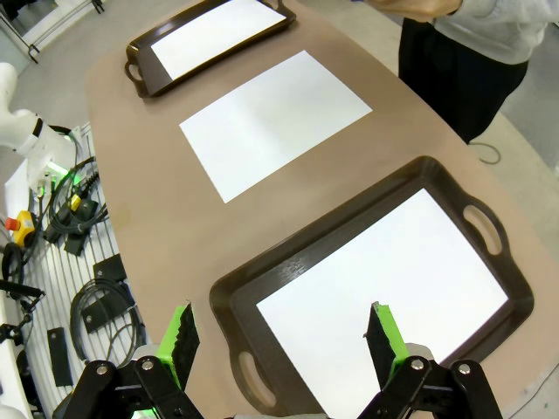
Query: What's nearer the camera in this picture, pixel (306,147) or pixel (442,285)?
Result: pixel (442,285)
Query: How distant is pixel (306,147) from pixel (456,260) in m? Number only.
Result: 0.29
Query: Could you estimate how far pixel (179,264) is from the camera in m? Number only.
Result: 0.47
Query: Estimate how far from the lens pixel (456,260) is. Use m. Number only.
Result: 0.39
